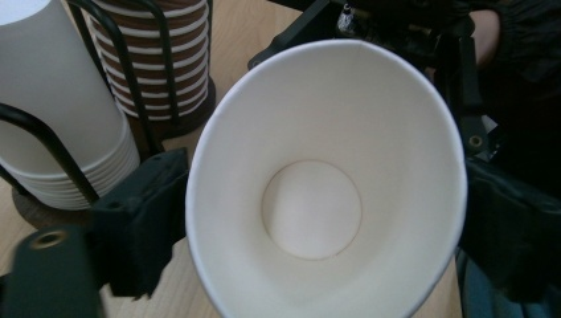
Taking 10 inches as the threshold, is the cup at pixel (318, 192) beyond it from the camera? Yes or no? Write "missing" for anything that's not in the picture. no
